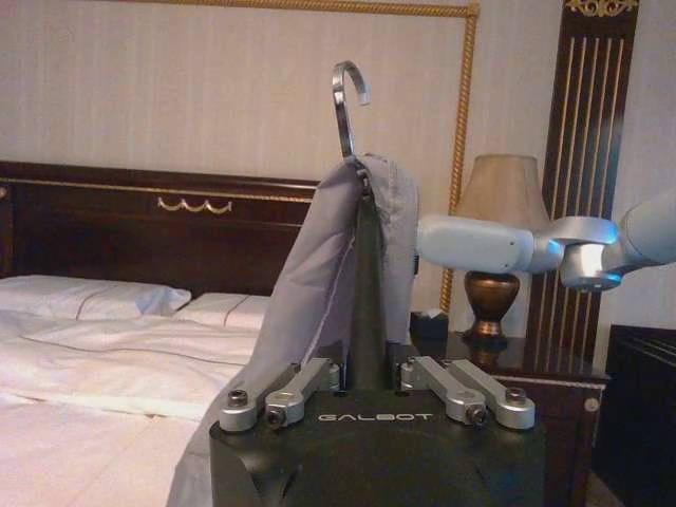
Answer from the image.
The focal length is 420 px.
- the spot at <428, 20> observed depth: 72.0 inches
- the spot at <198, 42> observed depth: 74.3 inches
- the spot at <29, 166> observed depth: 75.0 inches
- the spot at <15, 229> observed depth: 76.5 inches
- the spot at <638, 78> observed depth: 70.5 inches
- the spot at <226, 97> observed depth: 74.8 inches
